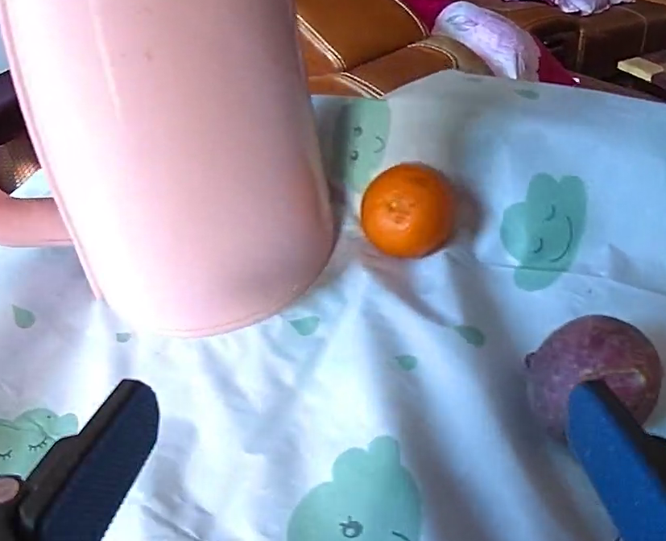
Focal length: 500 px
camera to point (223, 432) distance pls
18.5 cm

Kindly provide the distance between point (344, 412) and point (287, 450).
2.6 cm

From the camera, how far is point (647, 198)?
21.5 cm

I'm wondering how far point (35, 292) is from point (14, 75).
11.9 cm

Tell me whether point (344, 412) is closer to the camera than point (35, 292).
yes

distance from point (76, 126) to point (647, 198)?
26.7 cm

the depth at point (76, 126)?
16.8 cm

